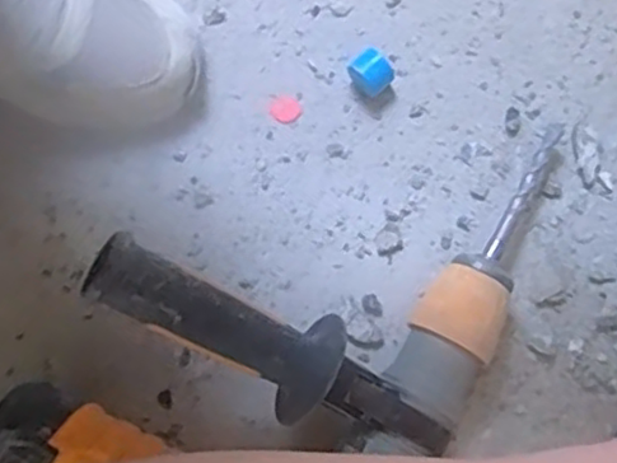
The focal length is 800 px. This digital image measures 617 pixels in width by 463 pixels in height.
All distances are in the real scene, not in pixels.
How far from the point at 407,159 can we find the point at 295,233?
0.300ft

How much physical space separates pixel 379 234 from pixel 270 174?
3.35 inches

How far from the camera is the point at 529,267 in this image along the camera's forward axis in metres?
0.517

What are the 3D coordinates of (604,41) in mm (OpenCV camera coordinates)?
(211, -136, 550)

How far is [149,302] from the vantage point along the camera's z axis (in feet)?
1.323

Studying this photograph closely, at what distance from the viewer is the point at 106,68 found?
52.1 cm

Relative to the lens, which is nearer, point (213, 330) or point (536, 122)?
point (213, 330)

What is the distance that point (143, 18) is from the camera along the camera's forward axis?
1.737ft

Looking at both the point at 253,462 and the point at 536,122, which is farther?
the point at 536,122

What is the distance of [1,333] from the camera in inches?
21.42

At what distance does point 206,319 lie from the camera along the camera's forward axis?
0.413 m

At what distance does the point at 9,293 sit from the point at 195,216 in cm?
13.2

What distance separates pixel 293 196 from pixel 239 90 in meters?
0.086

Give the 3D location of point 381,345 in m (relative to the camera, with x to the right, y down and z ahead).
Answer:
(0.047, 0.073, 0.511)

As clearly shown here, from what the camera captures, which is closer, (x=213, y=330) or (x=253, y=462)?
(x=253, y=462)

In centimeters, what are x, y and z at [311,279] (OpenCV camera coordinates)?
(0.2, 3.1, 52.7)

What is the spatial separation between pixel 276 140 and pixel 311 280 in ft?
0.330

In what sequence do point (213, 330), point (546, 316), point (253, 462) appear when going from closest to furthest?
point (253, 462) < point (213, 330) < point (546, 316)

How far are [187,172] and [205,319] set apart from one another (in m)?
0.163

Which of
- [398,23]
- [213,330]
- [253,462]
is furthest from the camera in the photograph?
[398,23]

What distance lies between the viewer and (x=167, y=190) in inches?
21.59

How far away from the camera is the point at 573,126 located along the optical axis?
20.97 inches

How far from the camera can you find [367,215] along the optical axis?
1.750ft
